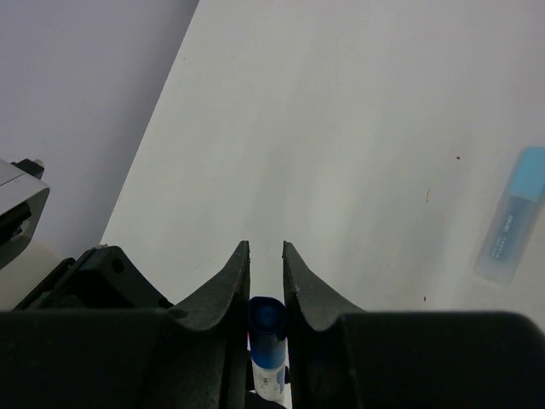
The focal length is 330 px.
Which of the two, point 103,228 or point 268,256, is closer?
point 268,256

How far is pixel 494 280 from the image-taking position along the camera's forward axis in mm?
272

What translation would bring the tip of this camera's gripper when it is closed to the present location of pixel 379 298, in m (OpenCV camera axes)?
(0.105, 0.068, 0.168)

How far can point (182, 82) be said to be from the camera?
2.017 ft

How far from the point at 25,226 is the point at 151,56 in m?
0.637

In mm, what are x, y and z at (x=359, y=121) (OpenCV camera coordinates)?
(103, -98, 387)

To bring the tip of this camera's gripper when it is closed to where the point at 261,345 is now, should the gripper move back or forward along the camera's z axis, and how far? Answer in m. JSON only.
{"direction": "back", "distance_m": 0.032}

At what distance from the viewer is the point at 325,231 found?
0.368m

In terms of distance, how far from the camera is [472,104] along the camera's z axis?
32.4 centimetres

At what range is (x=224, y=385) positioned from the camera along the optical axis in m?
0.063

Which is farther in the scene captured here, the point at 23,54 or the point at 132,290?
the point at 23,54

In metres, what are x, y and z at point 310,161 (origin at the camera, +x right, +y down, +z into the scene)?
(0.048, -0.054, 0.408)

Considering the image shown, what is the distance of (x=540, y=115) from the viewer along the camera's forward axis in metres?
0.290

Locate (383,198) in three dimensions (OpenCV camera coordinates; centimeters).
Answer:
(11.7, -0.7, 34.4)

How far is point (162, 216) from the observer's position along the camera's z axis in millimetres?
530

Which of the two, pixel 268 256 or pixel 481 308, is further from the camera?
pixel 268 256

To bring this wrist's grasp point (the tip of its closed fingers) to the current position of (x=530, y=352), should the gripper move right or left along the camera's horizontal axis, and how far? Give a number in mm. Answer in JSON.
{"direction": "right", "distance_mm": 27}

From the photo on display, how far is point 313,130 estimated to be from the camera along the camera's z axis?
1.373 feet

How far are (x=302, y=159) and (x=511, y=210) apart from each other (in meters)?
0.221

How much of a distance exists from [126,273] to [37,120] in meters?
0.513

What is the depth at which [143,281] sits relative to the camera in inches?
6.82

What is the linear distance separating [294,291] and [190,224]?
0.416 metres

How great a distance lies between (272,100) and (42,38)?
388mm

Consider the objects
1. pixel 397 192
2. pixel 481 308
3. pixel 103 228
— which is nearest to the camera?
pixel 481 308

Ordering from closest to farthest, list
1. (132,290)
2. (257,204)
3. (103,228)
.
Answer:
(132,290)
(257,204)
(103,228)

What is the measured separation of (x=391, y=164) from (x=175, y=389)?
13.62 inches

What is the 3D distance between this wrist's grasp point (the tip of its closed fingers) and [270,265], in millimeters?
250
